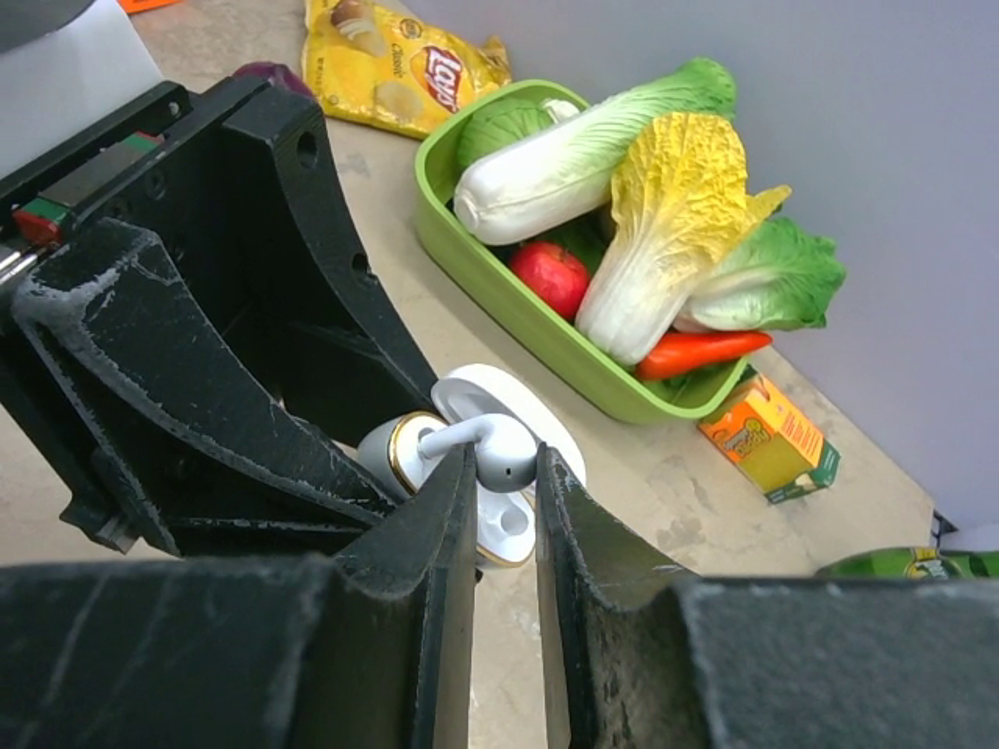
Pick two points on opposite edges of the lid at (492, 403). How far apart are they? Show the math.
Actual size: about 4.1 cm
Edges: (439, 379), (575, 442)
Size in pixels = sqrt((575 - 439)^2 + (442 - 379)^2) = 150 px
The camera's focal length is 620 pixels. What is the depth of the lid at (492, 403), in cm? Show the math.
Distance from the camera = focal length * actual size / size in pixels = 620 * 4.1 / 150 = 16.9 cm
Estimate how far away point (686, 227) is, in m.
0.474
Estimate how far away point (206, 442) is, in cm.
11.5
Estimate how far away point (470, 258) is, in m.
0.521
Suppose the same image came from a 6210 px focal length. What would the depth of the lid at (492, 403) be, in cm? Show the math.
Distance from the camera = focal length * actual size / size in pixels = 6210 * 4.1 / 150 = 169.7 cm
